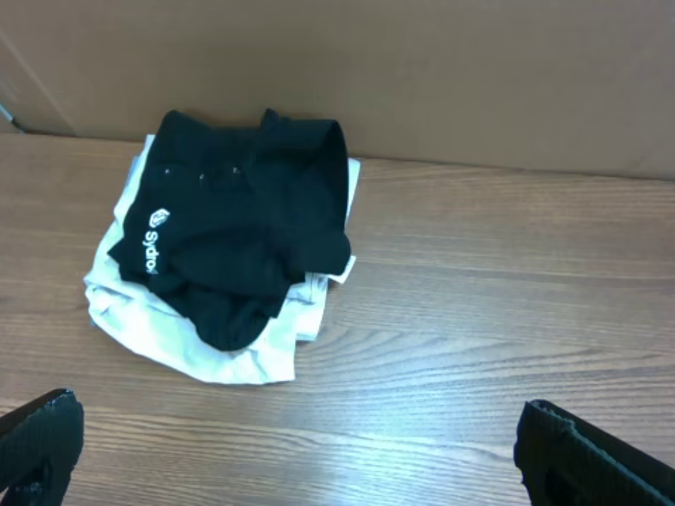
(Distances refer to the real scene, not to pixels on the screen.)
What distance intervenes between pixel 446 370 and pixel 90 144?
587 millimetres

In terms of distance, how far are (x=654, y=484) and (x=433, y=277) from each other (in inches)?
21.37

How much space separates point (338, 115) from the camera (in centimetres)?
58.8

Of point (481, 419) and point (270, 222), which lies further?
point (481, 419)

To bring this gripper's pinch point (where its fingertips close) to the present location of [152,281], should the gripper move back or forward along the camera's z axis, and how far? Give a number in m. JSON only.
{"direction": "forward", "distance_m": 0.349}

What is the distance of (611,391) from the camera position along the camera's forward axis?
0.558 m

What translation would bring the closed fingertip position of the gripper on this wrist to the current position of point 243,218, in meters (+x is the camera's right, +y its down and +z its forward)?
(-0.084, -0.068, 0.350)

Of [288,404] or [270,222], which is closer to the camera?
[270,222]

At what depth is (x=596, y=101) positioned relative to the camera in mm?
538

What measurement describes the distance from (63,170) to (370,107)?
1.453ft

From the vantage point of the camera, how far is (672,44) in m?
0.458

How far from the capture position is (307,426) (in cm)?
51.4

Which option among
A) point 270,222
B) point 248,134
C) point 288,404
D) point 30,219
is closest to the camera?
point 270,222

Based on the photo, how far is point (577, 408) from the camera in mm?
547

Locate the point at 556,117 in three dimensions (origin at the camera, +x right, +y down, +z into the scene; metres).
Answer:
(0.261, -0.163, 0.568)

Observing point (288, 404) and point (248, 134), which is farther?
point (288, 404)

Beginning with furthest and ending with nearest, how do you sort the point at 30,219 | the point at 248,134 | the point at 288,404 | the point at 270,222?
the point at 30,219
the point at 288,404
the point at 248,134
the point at 270,222

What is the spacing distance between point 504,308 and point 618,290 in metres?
0.155

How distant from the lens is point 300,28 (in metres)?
0.459

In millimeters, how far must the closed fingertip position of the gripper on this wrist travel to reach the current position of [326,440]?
451

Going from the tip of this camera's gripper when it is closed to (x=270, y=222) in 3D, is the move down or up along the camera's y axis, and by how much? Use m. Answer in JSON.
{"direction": "up", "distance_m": 0.064}

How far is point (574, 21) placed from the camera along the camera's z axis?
0.436m

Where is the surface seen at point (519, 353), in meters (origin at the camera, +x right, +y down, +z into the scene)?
(0.219, 0.122, 0.569)

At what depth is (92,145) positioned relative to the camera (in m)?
0.650

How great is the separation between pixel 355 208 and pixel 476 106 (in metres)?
0.198

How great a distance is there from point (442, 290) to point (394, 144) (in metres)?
0.210

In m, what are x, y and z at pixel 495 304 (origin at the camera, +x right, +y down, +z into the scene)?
(0.198, 0.065, 0.593)
